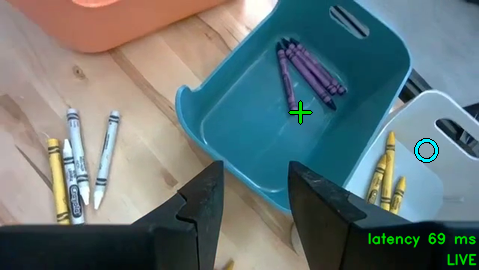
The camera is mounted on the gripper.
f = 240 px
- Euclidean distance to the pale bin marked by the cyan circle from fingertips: 25.9 cm
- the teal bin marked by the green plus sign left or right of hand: right
